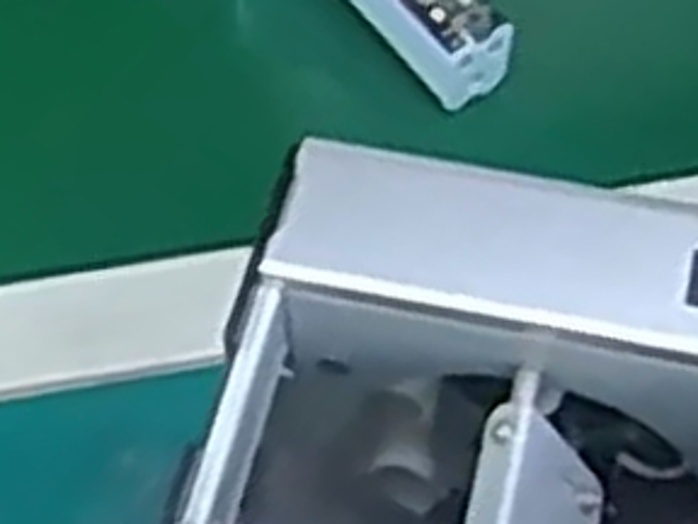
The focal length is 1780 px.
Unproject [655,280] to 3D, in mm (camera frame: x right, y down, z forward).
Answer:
(65, 4, 379)

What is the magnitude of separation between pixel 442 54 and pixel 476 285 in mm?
215

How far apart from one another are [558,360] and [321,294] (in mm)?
53

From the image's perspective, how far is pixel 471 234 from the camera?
388 mm

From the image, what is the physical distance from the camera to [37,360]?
0.54 m

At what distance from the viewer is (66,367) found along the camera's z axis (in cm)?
53.9

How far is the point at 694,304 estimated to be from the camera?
37.5 centimetres

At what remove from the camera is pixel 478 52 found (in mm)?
589

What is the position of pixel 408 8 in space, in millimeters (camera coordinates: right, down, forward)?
(20, -84, 589)

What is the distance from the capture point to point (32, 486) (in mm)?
530

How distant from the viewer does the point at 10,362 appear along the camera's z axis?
0.54 meters

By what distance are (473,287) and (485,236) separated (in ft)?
0.04

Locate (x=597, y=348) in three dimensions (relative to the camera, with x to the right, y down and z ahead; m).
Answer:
(0.053, 0.018, 0.383)

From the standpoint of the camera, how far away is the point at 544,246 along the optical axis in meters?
0.39

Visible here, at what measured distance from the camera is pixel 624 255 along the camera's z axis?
1.255 ft
